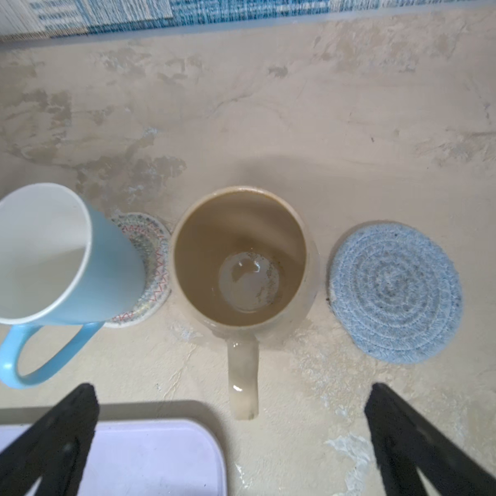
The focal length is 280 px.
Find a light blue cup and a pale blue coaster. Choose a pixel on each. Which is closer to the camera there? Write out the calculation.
Light blue cup: at (70, 292), depth ~ 15.9 cm
Pale blue coaster: at (395, 292), depth ~ 23.3 cm
Comparison: 15.9 < 23.3
Closer to the camera: light blue cup
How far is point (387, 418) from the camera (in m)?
0.084
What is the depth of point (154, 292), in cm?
26.0
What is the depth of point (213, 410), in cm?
23.1
